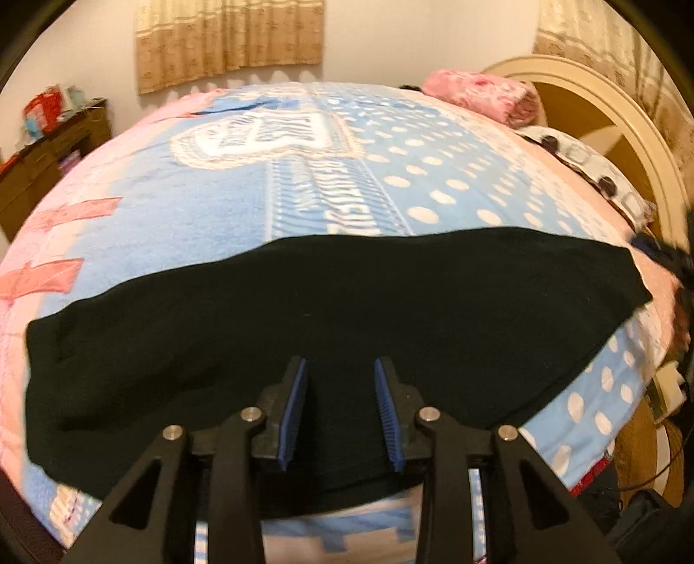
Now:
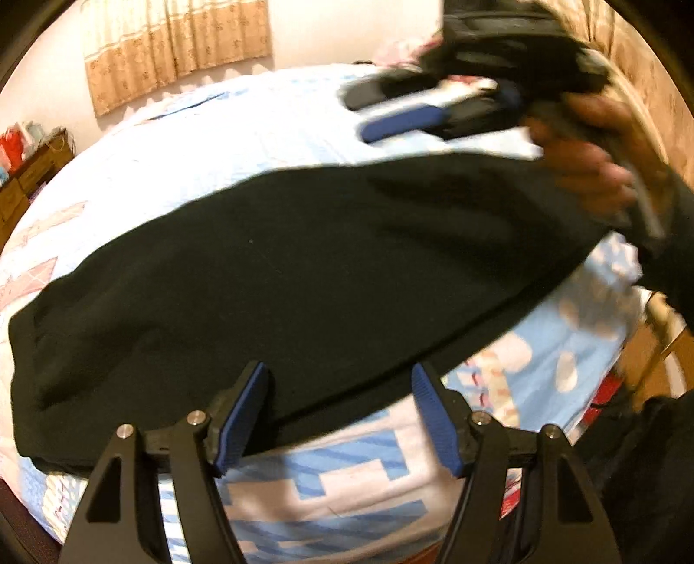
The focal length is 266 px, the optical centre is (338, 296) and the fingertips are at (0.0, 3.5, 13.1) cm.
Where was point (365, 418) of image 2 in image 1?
[391, 496]
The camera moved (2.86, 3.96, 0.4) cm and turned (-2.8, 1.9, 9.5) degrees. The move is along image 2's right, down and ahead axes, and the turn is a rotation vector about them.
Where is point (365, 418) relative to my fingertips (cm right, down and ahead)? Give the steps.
Match in image 1: (391, 496)
Lens distortion: too large to triangulate
Depth ~ 11.4 cm
Right of the camera ~ 1.2 cm
Down from the camera ~ 5.6 cm
From the fingertips = (right, down, depth) - fingertips = (1.2, 5.6, 11.4) - (0.0, 3.5, 13.1) = (1.2, 2.1, -1.7) cm
Is that point where the fingertips would close? maybe
